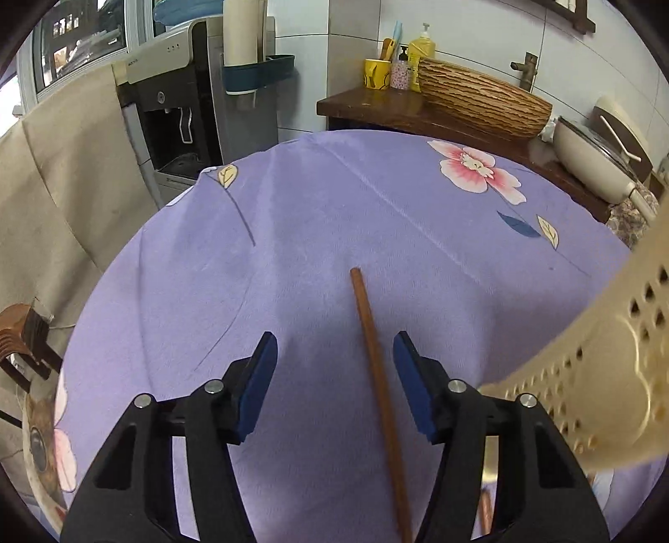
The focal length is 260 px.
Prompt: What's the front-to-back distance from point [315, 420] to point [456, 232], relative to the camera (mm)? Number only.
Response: 97

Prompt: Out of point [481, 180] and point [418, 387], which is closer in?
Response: point [418, 387]

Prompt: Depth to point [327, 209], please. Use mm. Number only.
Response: 223

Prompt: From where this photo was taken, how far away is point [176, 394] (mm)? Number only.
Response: 119

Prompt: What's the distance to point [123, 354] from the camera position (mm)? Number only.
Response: 128

